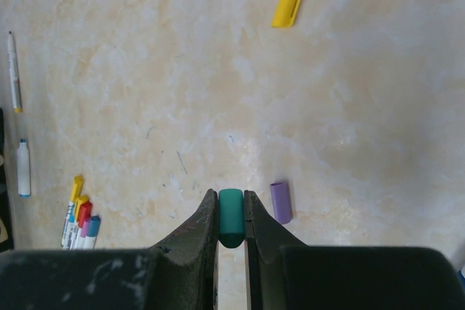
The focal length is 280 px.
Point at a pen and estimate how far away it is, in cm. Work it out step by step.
Pixel: (12, 56)
Endpoints: (10, 31), (17, 112)
Size in the image = √((17 − 10)² + (112 − 31)²) = 81 px
True size ≈ 13.5 cm
Depth = focal length × true size ÷ size in the image = 280 × 13.5 ÷ 81 = 46.7 cm
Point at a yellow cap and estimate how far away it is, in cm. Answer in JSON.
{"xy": [79, 180], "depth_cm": 38.8}
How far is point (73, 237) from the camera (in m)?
0.41
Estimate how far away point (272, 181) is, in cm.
21.9
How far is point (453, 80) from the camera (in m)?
0.15
